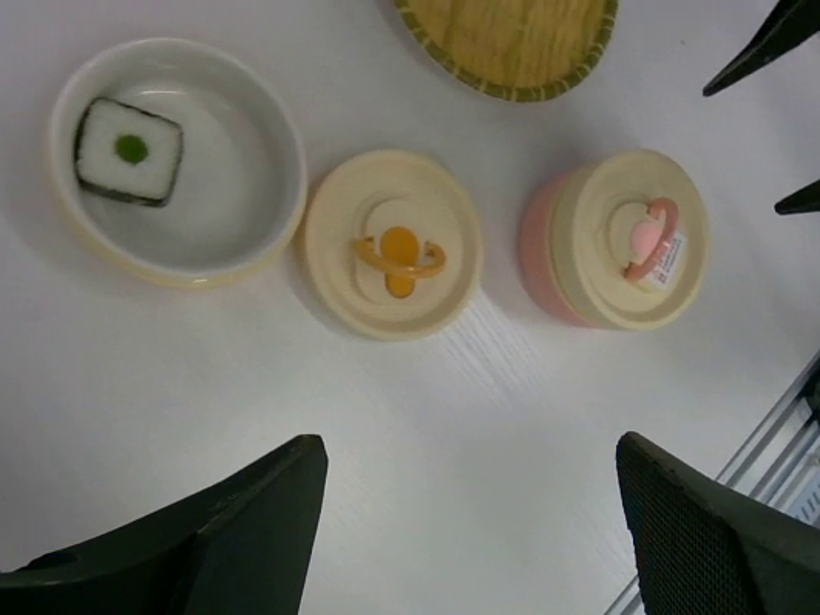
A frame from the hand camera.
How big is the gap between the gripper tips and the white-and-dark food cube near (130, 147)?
Roughly 9.6 in
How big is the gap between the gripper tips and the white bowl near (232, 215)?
Roughly 9.6 in
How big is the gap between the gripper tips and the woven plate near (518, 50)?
Roughly 13.5 in
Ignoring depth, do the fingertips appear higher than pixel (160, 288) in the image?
No
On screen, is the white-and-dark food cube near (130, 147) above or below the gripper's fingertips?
Above
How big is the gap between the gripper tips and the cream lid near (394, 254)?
Roughly 9.3 in
